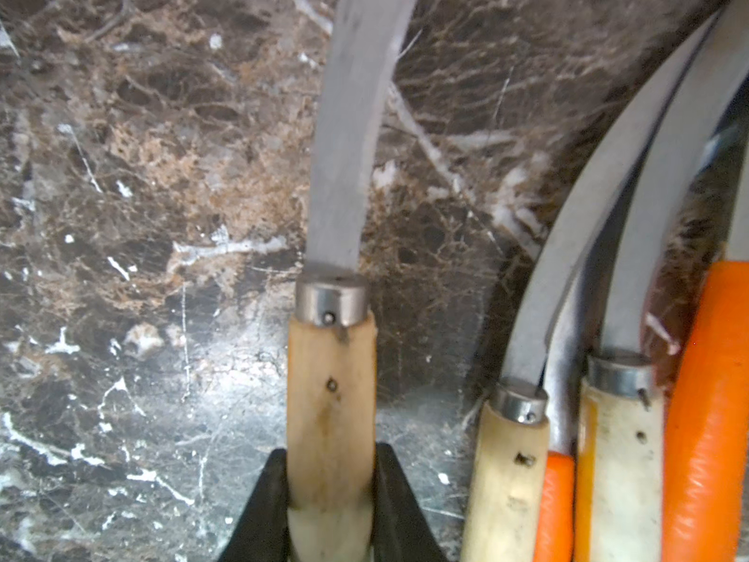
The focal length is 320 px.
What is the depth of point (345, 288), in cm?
6.6
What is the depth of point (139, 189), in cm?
11.5
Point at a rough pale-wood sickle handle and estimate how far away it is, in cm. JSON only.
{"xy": [331, 355], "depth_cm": 6.6}
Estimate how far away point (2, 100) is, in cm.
11.2
